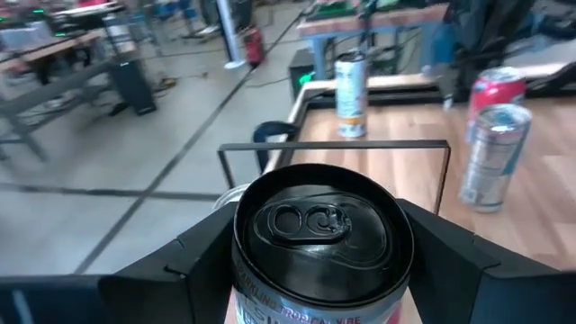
closer one? the spot at pixel column 286, row 247 / the spot at pixel column 193, row 110
the spot at pixel column 286, row 247

Give me the range from the camera to the spot at pixel column 44, row 265. Round it.
5 ft

Tell me the distance from the viewpoint to the spot at pixel column 261, row 70. Round it.
12 ft

